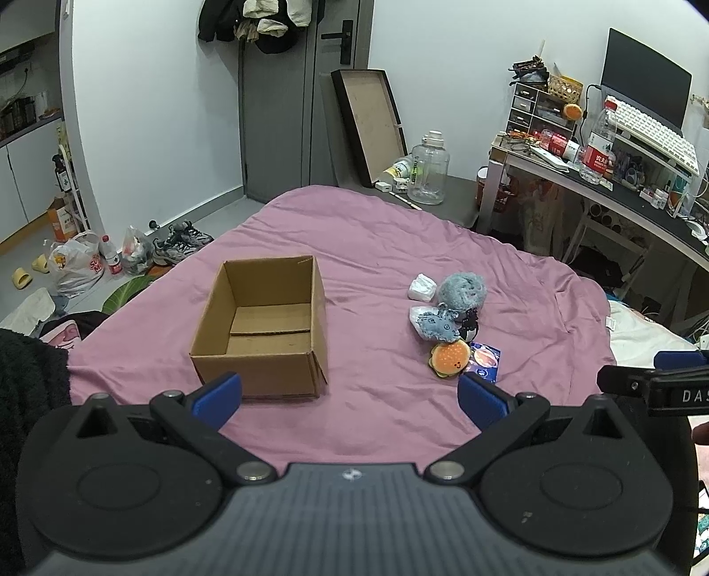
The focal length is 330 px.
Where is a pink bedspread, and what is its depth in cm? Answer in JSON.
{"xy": [385, 409], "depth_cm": 41.4}
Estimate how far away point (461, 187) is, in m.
1.121
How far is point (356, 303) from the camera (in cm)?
57.0
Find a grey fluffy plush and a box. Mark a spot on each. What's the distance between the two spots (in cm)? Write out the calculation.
Grey fluffy plush: pixel (464, 290), depth ≈ 52.7 cm
Box: pixel (262, 324), depth ≈ 52.5 cm
Offset in the image plane ≈ 33.8 cm
Depth offset = 52.7 - 52.5 = 0.2 cm
Distance = sqrt(offset in the image plane^2 + depth offset^2) = sqrt(33.8^2 + 0.2^2) = 33.8 cm
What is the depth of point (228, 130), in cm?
158.5
